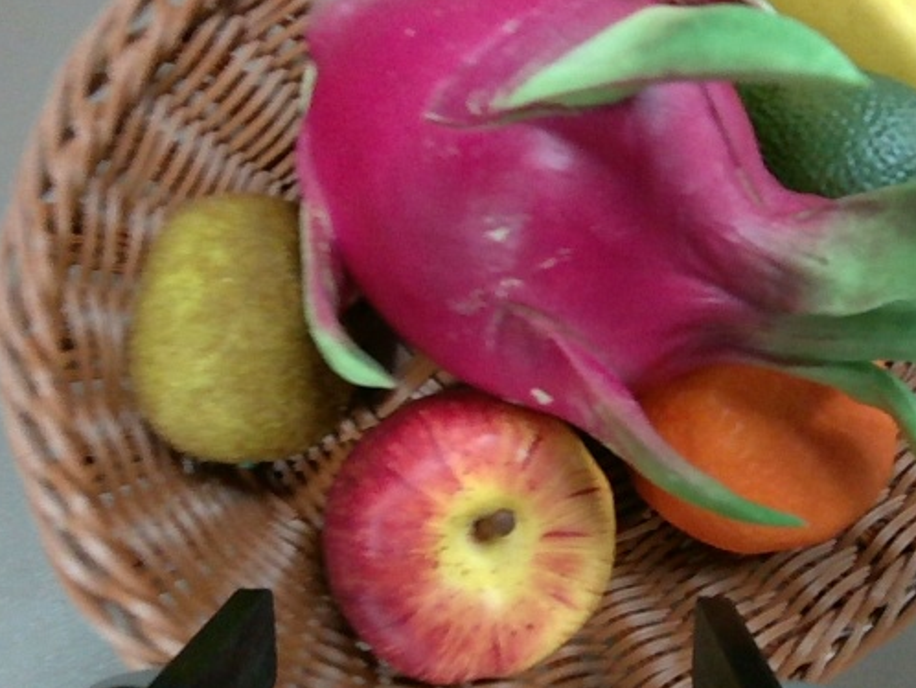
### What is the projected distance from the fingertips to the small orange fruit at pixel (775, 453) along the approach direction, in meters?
Approx. 0.008 meters.

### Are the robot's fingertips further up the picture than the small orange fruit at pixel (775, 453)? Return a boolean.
False.

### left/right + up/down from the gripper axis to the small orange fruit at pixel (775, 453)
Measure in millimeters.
Move the gripper 69 millimeters right and 42 millimeters up.

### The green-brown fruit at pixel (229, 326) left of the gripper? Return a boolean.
true

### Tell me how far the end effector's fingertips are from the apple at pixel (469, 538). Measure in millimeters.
It's 24 millimeters.

